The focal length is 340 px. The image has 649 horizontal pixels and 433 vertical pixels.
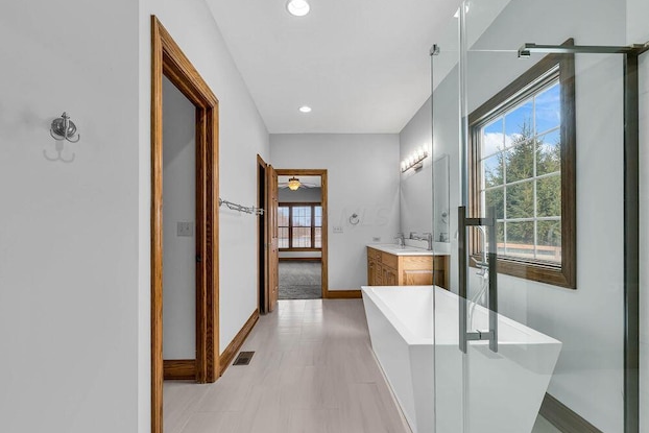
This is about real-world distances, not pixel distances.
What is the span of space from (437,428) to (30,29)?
2045 mm

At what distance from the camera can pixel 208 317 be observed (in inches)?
95.9

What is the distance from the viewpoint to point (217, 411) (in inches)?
80.9

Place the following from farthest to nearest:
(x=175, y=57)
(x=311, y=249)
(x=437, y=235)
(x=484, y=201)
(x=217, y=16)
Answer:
1. (x=311, y=249)
2. (x=217, y=16)
3. (x=175, y=57)
4. (x=437, y=235)
5. (x=484, y=201)

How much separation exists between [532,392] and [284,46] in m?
2.89

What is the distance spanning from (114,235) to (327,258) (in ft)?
14.1

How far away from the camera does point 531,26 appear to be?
102 cm

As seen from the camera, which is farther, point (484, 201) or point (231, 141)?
point (231, 141)

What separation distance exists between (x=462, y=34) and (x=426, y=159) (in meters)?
3.20

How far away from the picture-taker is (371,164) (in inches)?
220

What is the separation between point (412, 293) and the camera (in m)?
2.94

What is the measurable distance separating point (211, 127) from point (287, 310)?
294 cm

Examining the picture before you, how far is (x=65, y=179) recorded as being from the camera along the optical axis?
1050mm

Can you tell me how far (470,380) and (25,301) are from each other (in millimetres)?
1412

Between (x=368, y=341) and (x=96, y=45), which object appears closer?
(x=96, y=45)

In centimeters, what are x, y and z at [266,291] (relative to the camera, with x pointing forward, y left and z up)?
(448, 77, -100)

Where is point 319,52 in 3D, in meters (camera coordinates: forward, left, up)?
(2.98, 0.04, 1.45)

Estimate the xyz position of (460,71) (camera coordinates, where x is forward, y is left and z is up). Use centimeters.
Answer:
(124, -50, 53)

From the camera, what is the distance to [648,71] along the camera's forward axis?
0.85 meters

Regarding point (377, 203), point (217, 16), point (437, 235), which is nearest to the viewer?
point (437, 235)

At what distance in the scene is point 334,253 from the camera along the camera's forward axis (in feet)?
18.0

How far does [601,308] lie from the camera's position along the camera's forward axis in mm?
917

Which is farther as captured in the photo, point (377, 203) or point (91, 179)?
point (377, 203)
